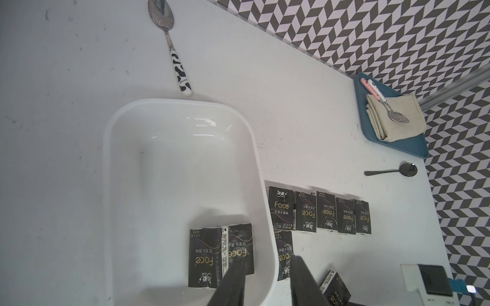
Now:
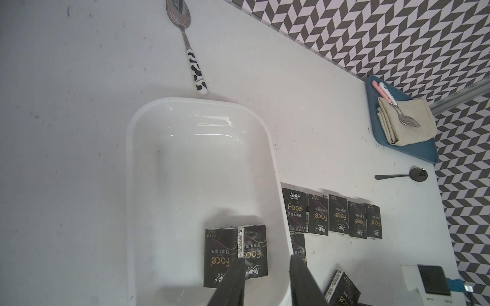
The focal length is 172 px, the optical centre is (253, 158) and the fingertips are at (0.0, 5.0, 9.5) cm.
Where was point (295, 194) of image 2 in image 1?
[281, 192]
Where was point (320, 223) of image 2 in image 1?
[308, 220]
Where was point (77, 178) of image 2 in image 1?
[57, 182]
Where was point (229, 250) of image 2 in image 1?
[213, 249]
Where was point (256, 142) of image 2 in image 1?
[240, 142]
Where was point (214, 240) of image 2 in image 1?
[198, 240]
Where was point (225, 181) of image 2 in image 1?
[211, 181]
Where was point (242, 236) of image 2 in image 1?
[227, 235]
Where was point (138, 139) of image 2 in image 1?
[117, 141]
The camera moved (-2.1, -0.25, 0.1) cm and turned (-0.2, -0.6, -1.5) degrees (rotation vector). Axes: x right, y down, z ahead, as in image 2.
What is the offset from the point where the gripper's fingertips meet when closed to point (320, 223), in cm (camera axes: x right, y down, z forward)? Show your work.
Match in image 1: (308, 220)
Lens distortion: small
Corrected for the turn = (308, 220) rotated by (0.2, 0.6, 1.5) degrees = (308, 221)
Shift in x = 308 − 320 = -12 px
Pixels from centre = 308 − 253 = 55 px
Depth = (focal length × move right − pixels from centre × move ahead) / shift = (172 × (-2.1) − 55 × 0.1) / (-12) = (-361.2 − 5.5) / (-12) = -366.7 / (-12) = 30.6 cm
Right of the camera ≈ 11.9 cm
Down from the camera ≈ 10.8 cm
From the fingertips = (right, down, depth) − fingertips = (11.9, 10.8, 30.6) − (0.0, 5.0, 9.5) = (11.9, 5.8, 21.1) cm
Between the fingers? no
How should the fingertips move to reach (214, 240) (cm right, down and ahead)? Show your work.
Match in image 1: (198, 240)
Lens distortion: small
Corrected for the turn = (198, 240) rotated by (0.2, 0.6, 1.5) degrees = (198, 238)
Shift in x = 198 − 214 = -16 px
Pixels from centre = 198 − 253 = -55 px
Depth = (focal length × move right − pixels from centre × move ahead) / shift = (172 × (-2.1) − (-55) × 0.1) / (-16) = (-361.2 − (-5.5)) / (-16) = -355.7 / (-16) = 22.2 cm
Right of the camera ≈ -5.1 cm
Down from the camera ≈ 9.9 cm
From the fingertips = (right, down, depth) − fingertips = (-5.1, 9.9, 22.2) − (0.0, 5.0, 9.5) = (-5.1, 4.9, 12.7) cm
Between the fingers? no
